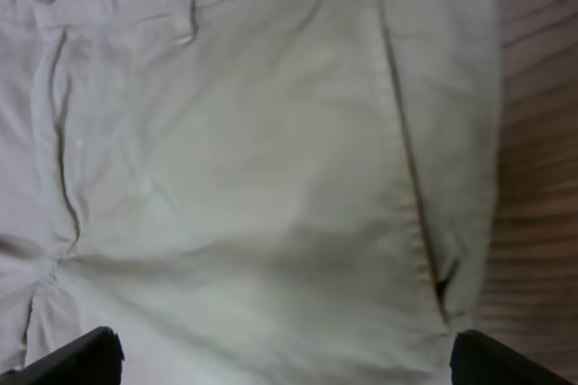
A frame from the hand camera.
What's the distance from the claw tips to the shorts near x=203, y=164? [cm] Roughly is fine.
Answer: 14
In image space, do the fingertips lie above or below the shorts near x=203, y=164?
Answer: below
